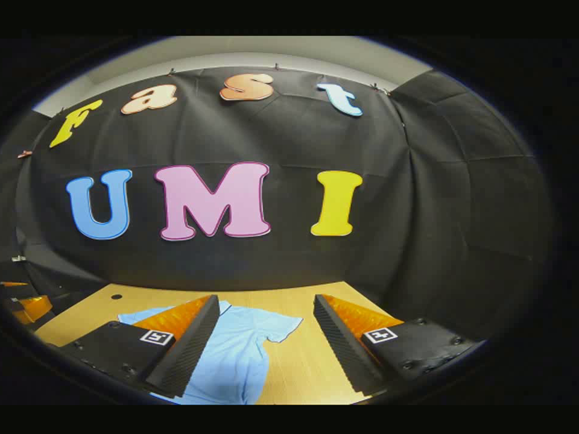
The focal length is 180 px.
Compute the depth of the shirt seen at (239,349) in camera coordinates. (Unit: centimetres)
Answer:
I'd say 33.6 centimetres.
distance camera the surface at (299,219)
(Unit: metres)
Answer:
It's roughly 0.629 metres from the lens.
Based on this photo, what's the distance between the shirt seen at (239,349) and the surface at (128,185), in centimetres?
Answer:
They're about 67.0 centimetres apart.
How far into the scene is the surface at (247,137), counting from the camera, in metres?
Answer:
That's 0.492 metres.
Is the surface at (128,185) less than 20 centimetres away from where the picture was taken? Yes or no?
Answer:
no
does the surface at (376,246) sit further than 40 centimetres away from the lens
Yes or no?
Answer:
yes
